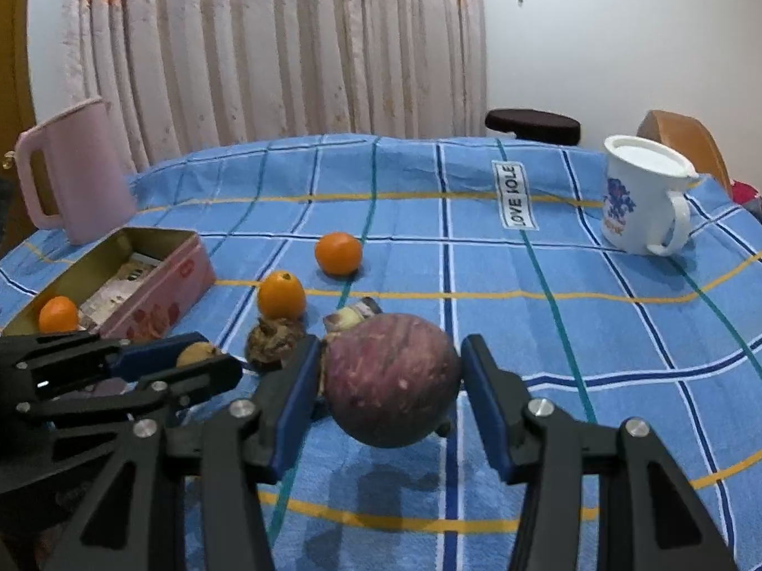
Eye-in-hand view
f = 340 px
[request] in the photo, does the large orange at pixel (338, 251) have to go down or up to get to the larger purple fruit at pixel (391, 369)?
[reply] Down.
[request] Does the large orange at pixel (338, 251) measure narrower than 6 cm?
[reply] Yes.
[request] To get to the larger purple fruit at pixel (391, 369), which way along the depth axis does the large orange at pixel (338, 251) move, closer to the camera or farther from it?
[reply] Closer.
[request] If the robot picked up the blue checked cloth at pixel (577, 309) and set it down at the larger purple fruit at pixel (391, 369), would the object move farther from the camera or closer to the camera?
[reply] Closer.
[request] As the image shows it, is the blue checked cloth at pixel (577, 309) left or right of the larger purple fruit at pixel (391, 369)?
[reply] Right.
